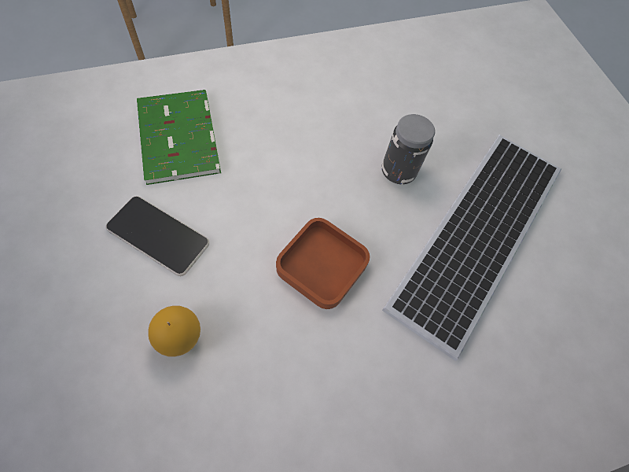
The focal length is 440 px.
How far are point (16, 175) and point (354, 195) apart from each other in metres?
0.580

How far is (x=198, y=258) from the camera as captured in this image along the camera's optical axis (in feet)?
2.300

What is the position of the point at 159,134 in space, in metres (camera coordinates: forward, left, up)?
(0.789, 0.279, 0.181)

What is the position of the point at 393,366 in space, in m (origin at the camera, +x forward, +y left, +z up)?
(0.649, -0.117, -0.192)

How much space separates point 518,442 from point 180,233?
58.9cm

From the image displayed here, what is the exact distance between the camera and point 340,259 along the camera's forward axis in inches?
28.23

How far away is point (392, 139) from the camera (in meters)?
0.723

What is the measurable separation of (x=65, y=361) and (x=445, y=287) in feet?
1.869

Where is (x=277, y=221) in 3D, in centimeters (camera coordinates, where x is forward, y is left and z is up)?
(74.4, 6.3, 2.5)

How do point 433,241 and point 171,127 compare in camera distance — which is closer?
point 433,241

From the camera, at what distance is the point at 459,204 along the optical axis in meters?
0.765

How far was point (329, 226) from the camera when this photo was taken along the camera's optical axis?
72.3 cm

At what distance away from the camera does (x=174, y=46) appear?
2011mm

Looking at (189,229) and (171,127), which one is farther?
(171,127)

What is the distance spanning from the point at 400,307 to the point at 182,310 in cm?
32.2

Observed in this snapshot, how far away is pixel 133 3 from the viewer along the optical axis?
2.122 meters

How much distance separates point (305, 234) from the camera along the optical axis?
72.8 cm

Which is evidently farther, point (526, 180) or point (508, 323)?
point (526, 180)

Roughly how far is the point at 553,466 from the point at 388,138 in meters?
0.586

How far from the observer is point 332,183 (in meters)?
0.786

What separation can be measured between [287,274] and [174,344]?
0.191m
